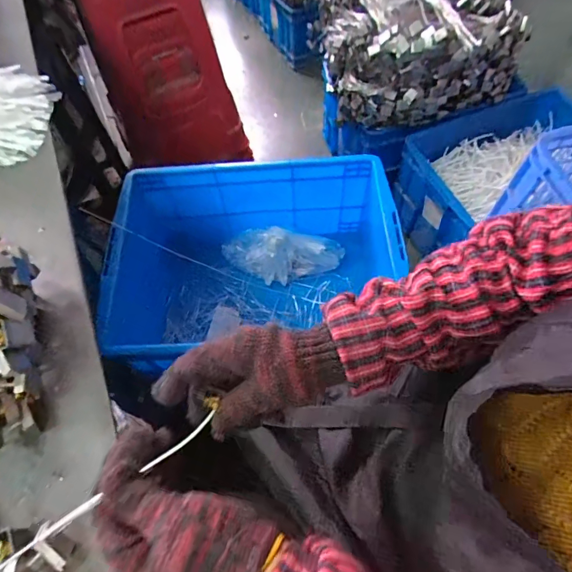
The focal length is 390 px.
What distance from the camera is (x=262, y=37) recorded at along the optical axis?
210.8cm

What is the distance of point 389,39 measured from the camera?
1.090 meters

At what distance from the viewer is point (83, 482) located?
0.394m

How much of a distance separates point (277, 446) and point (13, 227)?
0.477 m

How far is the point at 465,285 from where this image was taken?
1.087 ft

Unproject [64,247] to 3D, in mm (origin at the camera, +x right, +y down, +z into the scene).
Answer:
(-298, -52, 532)

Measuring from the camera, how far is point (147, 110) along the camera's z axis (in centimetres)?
124.2

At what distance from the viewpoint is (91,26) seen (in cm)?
106.3

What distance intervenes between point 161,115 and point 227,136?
8.33 inches

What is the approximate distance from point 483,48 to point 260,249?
0.912 m

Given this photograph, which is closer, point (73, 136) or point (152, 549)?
point (152, 549)

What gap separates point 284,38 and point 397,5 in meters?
0.768

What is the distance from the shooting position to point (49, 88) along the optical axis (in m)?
0.670

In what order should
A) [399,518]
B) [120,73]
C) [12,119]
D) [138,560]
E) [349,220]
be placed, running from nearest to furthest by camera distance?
[138,560]
[399,518]
[12,119]
[349,220]
[120,73]

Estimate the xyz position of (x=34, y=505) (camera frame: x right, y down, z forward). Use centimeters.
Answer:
(-24.8, 21.6, 38.4)

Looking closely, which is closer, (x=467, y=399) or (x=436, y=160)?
(x=467, y=399)

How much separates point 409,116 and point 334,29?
340mm

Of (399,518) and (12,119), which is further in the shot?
(12,119)

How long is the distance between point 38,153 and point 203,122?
0.725m

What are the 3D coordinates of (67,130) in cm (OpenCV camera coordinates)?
(-67.2, -47.6, 121.8)

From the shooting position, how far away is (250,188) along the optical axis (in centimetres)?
90.2

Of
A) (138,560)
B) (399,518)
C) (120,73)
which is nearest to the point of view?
(138,560)

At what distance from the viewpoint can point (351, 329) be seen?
0.320 metres
